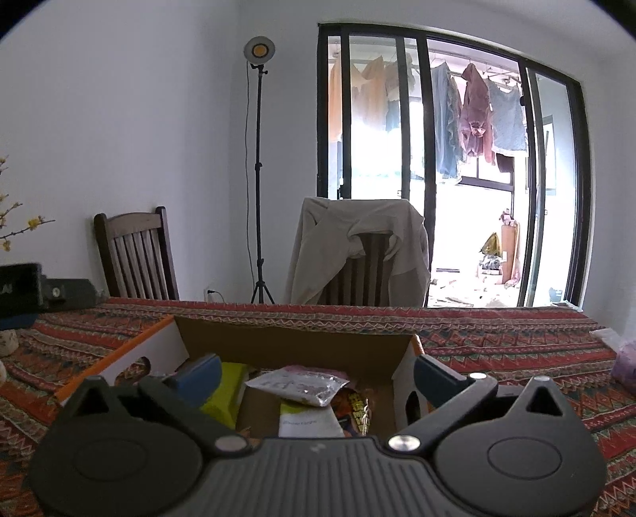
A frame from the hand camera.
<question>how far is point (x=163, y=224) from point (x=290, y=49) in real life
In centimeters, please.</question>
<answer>approx. 152.1 centimeters</answer>
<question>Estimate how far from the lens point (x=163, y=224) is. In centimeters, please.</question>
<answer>approx. 108.2 centimeters</answer>
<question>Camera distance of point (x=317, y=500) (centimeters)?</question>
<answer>approx. 4.0 centimeters</answer>
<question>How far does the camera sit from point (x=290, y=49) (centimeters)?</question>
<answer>approx. 154.8 centimeters</answer>
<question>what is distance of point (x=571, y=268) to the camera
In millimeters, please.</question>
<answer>approx. 1883 millimeters</answer>
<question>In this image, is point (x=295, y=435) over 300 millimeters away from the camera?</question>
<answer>no</answer>
